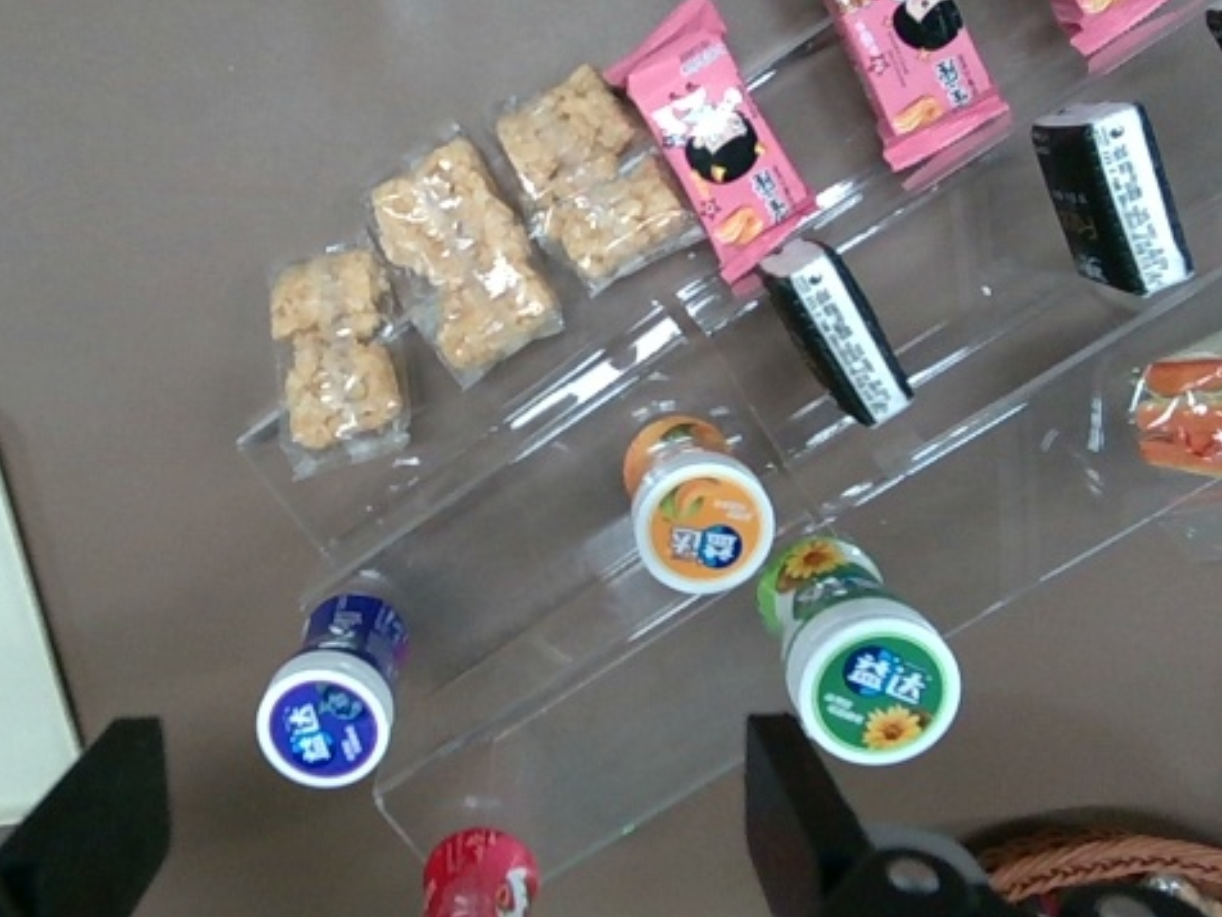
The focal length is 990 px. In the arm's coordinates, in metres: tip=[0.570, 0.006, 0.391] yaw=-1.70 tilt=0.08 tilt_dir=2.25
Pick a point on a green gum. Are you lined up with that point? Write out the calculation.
Green gum: at (863, 653)
Spot straight below the gripper: (552, 347)
Offset right in the picture ≈ 0.111 m
Offset up in the picture ≈ -0.071 m
Picture right, in the arm's axes = (cos(yaw), sin(yaw)) = (cos(-1.70), sin(-1.70)) = (-0.129, -0.992)
Picture up, in the arm's axes = (-sin(yaw), cos(yaw)) = (0.992, -0.129)
Move = offset right * picture right + offset up * picture up = 0.111 * (-0.129, -0.992) + (-0.071) * (0.992, -0.129) = (-0.085, -0.101) m
Goal = tip + move = (0.570, 0.006) + (-0.085, -0.101) = (0.485, -0.095) m
Length of the move = sqrt((-0.085)^2 + (-0.101)^2) = 0.132 m
Lined up (within 0.02 m)? 0.132 >= 0.02, so no
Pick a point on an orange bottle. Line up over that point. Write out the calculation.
Orange bottle: at (697, 507)
Spot straight below the gripper: (552, 347)
Offset right in the picture ≈ 0.062 m
Offset up in the picture ≈ -0.039 m
Picture right, in the arm's axes = (cos(yaw), sin(yaw)) = (cos(-1.70), sin(-1.70)) = (-0.129, -0.992)
Picture up, in the arm's axes = (-sin(yaw), cos(yaw)) = (0.992, -0.129)
Move = offset right * picture right + offset up * picture up = 0.062 * (-0.129, -0.992) + (-0.039) * (0.992, -0.129) = (-0.047, -0.056) m
Goal = tip + move = (0.570, 0.006) + (-0.047, -0.056) = (0.523, -0.050) m
Length of the move = sqrt((-0.047)^2 + (-0.056)^2) = 0.073 m
Lined up before moving (within 0.02 m)? 0.073 >= 0.02, so no
